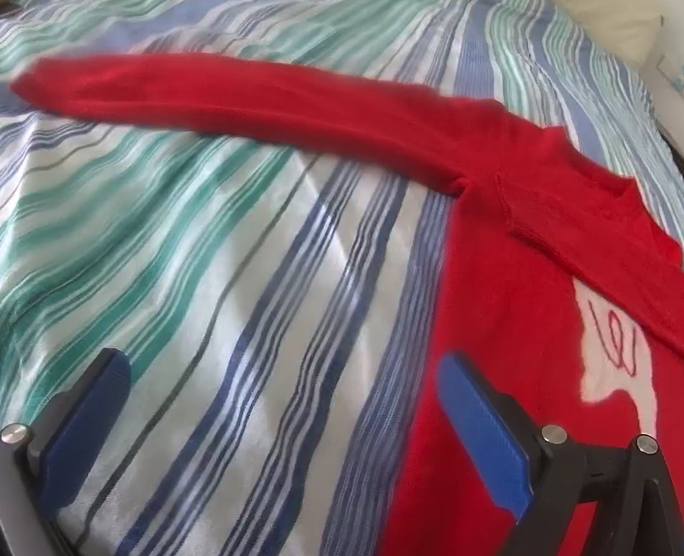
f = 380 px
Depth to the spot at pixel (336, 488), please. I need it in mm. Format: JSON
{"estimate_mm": 133}
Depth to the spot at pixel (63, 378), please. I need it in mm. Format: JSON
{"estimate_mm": 109}
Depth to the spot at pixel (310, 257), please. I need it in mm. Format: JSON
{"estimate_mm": 184}
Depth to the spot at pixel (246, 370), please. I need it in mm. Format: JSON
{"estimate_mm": 143}
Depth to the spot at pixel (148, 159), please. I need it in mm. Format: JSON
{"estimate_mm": 181}
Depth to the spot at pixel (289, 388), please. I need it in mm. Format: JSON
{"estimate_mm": 147}
